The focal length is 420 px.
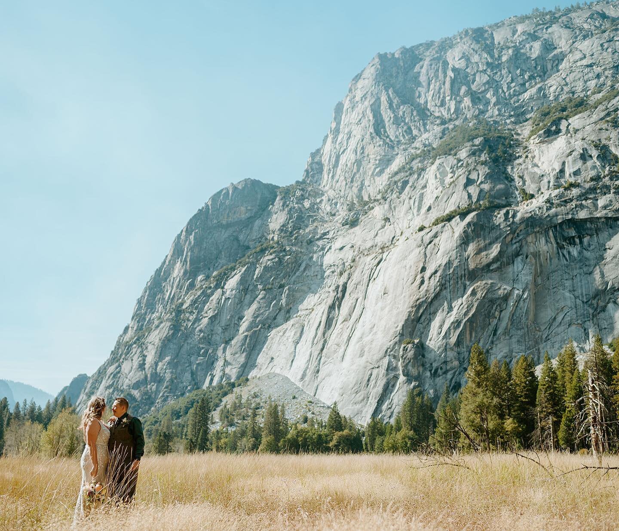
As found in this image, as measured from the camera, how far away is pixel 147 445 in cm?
7869

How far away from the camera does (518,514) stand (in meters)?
5.94

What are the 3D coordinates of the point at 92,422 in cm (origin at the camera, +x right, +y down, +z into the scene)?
(-336, 243, 654)

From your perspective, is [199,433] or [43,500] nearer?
[43,500]

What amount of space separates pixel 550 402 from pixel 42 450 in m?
36.8

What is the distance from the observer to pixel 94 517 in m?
5.11

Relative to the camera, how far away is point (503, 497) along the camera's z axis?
6.95 meters

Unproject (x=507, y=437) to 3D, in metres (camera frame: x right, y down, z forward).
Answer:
(15.08, 13.18, 32.25)

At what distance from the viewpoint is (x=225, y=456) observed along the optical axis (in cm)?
1310

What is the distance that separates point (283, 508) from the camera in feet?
21.9

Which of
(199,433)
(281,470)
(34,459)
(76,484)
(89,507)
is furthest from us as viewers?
(199,433)

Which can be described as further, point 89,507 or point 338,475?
point 338,475

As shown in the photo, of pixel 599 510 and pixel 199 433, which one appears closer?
pixel 599 510

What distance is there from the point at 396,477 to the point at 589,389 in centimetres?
945

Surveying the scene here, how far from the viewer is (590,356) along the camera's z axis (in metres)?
31.9

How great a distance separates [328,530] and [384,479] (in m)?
4.71

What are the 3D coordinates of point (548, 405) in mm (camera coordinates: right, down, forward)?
(19190, 11224, 33875)

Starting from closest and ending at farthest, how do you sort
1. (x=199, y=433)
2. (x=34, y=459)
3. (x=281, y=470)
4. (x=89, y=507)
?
(x=89, y=507) < (x=34, y=459) < (x=281, y=470) < (x=199, y=433)

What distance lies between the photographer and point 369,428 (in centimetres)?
7050

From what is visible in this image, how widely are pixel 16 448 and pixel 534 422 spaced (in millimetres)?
36909

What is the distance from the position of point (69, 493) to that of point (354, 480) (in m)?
5.29

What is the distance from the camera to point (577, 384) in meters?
33.8

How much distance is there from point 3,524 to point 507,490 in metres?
7.66
